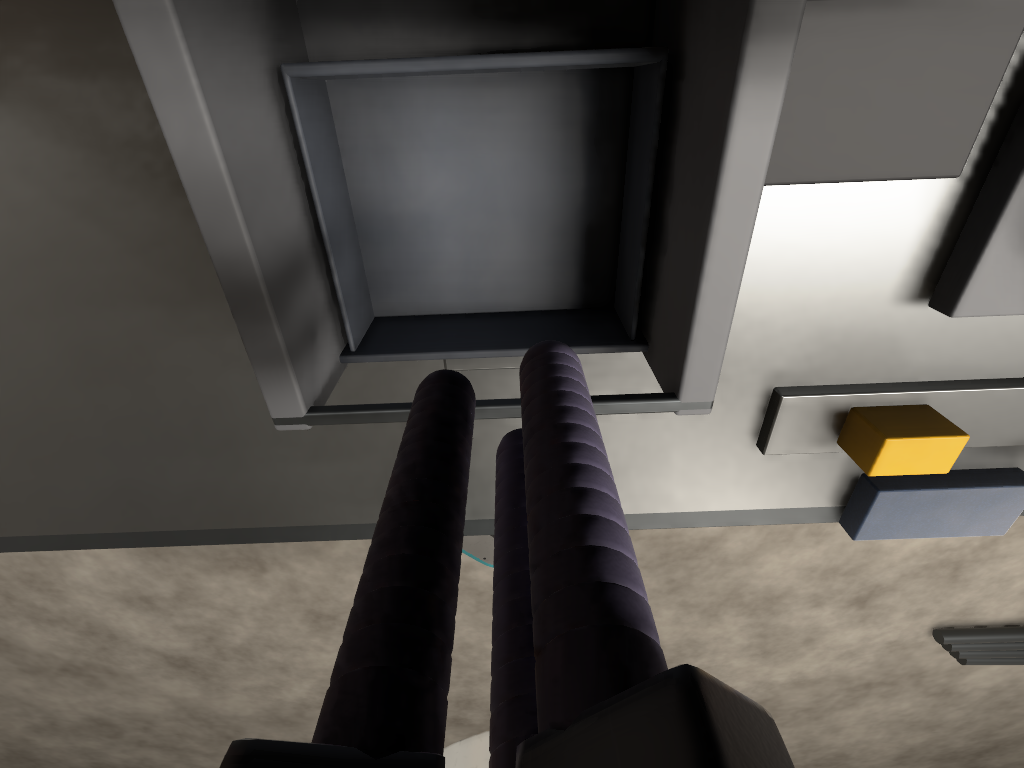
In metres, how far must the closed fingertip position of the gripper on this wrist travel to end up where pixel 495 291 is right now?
0.157

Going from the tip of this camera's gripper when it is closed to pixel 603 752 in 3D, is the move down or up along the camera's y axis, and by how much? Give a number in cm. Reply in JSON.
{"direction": "down", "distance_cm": 3.3}

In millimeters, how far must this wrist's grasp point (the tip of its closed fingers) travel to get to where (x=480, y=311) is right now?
160

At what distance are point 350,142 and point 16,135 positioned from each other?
0.598 feet

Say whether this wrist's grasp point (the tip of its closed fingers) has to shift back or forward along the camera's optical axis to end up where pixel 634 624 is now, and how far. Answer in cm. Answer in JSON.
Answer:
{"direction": "back", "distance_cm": 8.2}

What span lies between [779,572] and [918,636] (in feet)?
2.911

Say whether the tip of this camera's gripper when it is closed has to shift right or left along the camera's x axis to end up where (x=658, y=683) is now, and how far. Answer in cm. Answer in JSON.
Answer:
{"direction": "right", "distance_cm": 1.6}

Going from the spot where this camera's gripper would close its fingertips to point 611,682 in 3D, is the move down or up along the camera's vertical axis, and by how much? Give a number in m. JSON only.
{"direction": "down", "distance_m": 0.030}

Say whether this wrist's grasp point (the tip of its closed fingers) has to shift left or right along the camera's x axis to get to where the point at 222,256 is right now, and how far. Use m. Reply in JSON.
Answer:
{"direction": "left", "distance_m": 0.104}

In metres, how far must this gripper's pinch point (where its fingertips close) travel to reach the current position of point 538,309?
0.160

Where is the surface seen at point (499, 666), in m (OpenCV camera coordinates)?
(-0.002, 0.052, 0.086)

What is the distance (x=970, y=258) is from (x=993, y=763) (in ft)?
14.270

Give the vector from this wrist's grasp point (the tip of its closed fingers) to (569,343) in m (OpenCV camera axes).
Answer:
(0.033, -0.025, 0.113)

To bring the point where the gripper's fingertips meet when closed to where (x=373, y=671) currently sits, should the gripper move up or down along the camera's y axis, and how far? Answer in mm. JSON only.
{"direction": "down", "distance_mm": 35}

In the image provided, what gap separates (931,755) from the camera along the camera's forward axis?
274.4 centimetres

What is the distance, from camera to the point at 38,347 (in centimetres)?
31.8

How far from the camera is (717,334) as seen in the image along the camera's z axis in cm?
19.2

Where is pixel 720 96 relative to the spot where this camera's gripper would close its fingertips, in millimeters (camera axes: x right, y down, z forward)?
(71, -99, 15)

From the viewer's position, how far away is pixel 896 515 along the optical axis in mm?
386

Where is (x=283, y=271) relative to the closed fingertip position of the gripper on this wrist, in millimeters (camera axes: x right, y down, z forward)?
(-93, -50, 53)
